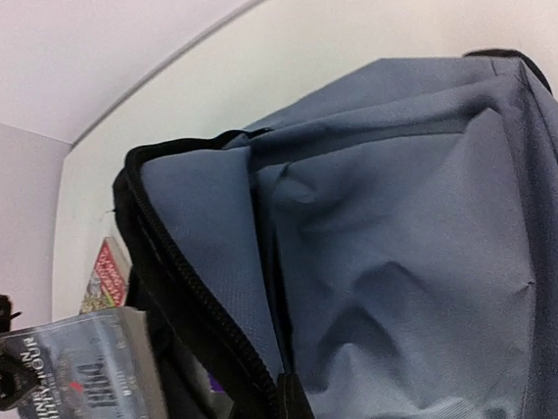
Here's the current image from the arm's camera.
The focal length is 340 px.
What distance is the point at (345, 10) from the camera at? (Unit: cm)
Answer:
30.9 cm.
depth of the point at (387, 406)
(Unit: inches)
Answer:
7.0 in.
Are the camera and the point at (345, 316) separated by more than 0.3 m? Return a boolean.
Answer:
False
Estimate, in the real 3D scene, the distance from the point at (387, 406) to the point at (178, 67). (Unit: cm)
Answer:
51.7 cm.
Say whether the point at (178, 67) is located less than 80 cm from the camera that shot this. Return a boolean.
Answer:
True
